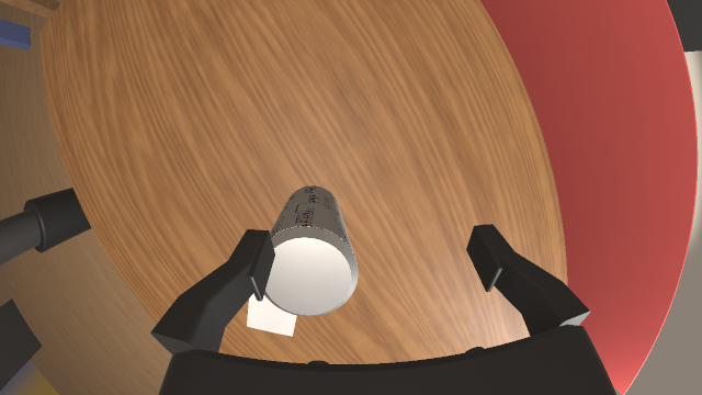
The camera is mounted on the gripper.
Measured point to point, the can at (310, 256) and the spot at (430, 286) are 21.8 centimetres apart.
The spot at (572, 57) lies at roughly 29.5 centimetres from the camera.
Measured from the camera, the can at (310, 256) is 12.0 centimetres away.
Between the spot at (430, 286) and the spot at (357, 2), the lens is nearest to the spot at (357, 2).
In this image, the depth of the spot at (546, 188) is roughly 28.5 centimetres.
